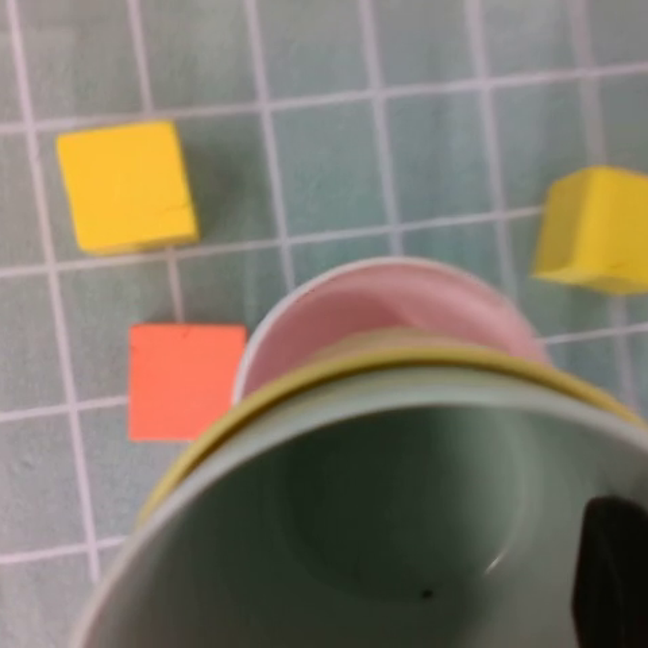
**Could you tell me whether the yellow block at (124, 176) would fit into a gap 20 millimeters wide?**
No.

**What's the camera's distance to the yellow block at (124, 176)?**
24.5 centimeters, roughly.

